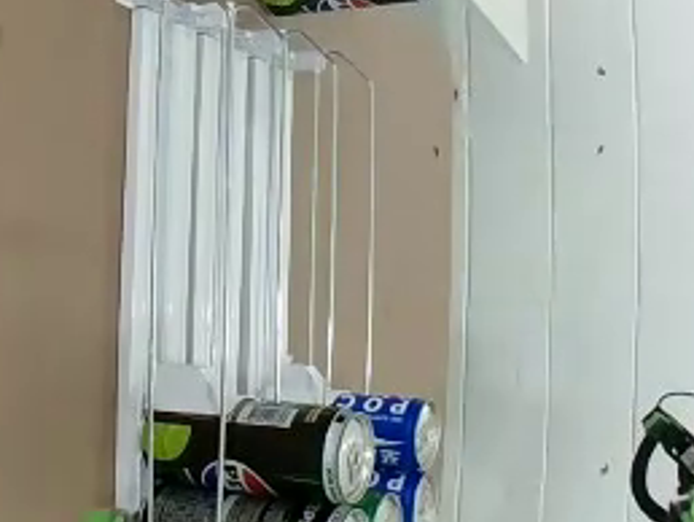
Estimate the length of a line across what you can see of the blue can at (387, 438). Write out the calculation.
Physical size ≈ 5.5 cm
Opposite edges: (387, 396), (387, 472)
Size in the image = 472 − 396 = 76 px
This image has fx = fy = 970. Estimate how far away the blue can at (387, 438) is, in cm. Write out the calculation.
Depth = focal length × physical size / size in the image = 970 × 5.5 / 76 = 70.2 cm
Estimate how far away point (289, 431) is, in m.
0.55
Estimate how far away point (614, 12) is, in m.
2.01
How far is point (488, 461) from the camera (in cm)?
207.2
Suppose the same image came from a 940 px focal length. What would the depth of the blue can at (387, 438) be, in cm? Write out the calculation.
Depth = focal length × physical size / size in the image = 940 × 5.5 / 76 = 68.0 cm
